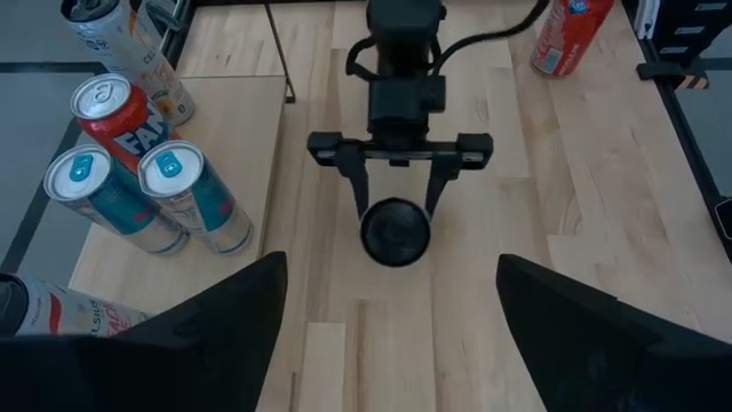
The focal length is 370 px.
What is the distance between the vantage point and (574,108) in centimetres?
51.7

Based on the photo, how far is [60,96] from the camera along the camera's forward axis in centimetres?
174.6

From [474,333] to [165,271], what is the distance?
33.4cm

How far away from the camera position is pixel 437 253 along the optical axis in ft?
1.422

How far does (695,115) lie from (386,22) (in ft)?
1.595

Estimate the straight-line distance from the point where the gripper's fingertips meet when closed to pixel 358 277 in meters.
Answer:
0.321

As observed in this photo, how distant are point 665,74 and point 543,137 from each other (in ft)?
0.701

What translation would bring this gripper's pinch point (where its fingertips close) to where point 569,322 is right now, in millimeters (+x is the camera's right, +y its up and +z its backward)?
(32, -5, 32)

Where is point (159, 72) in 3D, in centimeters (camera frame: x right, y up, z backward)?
(-23.4, 15.4, -41.2)

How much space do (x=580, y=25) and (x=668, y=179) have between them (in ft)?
0.730

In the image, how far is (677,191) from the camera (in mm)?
453

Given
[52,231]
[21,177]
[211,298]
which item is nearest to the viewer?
[211,298]

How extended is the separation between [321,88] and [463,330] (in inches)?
15.34

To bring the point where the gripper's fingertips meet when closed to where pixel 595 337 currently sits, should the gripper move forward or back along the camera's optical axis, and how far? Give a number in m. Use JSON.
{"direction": "back", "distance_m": 0.039}

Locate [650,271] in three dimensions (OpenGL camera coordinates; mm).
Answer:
(317, -70, -412)

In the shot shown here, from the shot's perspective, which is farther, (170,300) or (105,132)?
(170,300)

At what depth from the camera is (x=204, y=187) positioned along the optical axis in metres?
0.291

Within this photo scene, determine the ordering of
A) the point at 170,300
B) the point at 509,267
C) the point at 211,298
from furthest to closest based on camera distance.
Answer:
1. the point at 170,300
2. the point at 509,267
3. the point at 211,298

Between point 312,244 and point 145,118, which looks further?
point 312,244

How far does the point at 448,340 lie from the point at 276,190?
27.6 cm

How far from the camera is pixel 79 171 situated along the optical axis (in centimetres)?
28.9

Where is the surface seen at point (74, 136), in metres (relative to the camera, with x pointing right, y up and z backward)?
(-1.307, 0.324, -1.630)

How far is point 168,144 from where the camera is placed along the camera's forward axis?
299mm

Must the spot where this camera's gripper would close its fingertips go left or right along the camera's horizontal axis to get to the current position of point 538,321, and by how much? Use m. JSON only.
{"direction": "right", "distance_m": 0.030}

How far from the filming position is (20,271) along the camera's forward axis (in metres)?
1.339

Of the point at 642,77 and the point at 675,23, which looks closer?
the point at 642,77

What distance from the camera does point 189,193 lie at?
283mm
